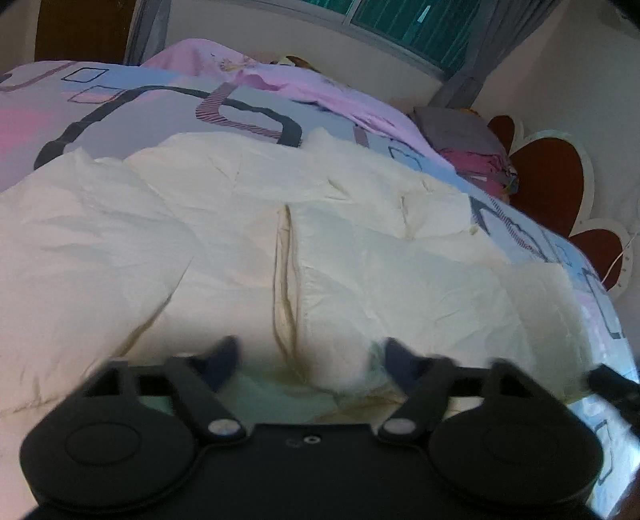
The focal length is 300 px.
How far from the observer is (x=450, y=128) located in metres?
1.26

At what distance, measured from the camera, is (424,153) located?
2.014 ft

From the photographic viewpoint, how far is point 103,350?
106 millimetres

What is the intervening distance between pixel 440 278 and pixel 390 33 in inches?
66.95

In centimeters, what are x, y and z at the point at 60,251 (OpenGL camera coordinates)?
(-13.6, 1.1, -11.5)

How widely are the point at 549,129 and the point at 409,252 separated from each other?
1631mm

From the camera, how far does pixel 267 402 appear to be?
0.13 metres

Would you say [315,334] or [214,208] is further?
[214,208]

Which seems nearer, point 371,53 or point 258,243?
point 258,243

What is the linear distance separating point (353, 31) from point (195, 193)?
163.4cm

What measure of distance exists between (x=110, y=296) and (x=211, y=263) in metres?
0.06

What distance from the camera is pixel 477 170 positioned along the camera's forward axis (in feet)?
3.79

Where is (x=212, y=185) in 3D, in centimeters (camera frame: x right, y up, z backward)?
(-7.5, 6.3, -20.1)

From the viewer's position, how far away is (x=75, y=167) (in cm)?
14.9

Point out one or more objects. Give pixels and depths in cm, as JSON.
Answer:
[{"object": "cream jacket", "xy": [247, 240], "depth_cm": 18.7}]

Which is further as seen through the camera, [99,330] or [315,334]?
[315,334]

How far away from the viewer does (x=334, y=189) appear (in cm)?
25.7

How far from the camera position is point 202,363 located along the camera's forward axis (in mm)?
102
